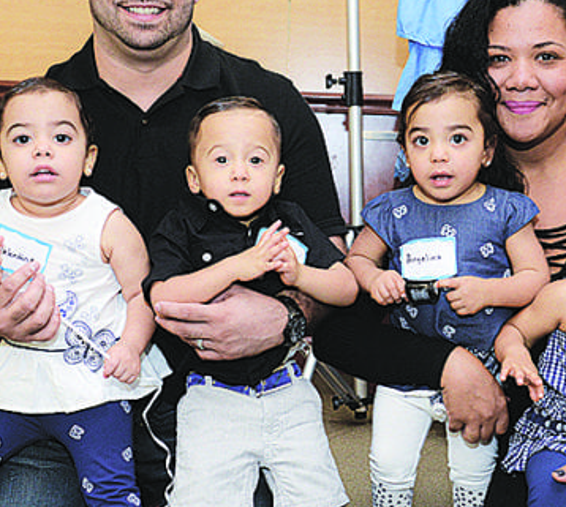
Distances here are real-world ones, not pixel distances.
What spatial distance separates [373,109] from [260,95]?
158 cm

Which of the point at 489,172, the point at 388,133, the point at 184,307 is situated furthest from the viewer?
the point at 388,133

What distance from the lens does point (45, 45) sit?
3.16 metres

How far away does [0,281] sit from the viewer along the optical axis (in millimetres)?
1367

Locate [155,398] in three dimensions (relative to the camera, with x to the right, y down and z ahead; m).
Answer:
(-0.21, 0.24, 1.56)

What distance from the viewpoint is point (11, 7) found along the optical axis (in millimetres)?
3173

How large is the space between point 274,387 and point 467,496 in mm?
394

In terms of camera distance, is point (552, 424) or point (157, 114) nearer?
point (552, 424)

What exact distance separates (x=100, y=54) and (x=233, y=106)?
0.38 metres

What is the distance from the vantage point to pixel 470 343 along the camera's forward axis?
1549 millimetres

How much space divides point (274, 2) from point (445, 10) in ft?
3.10

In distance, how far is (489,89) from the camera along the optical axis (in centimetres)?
159

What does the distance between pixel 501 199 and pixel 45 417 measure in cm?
80

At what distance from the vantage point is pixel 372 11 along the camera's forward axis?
3253 millimetres

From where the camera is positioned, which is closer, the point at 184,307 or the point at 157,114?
the point at 184,307

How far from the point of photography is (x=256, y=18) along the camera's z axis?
3.26 meters

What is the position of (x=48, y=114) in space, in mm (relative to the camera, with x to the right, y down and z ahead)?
(-348, -206, 1425)

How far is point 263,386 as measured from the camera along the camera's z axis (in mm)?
1443

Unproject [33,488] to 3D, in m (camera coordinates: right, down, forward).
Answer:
(-0.40, 0.38, 1.51)

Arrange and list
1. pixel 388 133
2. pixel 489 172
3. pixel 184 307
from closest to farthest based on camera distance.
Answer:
pixel 184 307 → pixel 489 172 → pixel 388 133

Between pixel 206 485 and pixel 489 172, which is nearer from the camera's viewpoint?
pixel 206 485

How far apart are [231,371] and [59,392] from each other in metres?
0.26

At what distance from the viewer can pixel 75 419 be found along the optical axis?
1418 millimetres
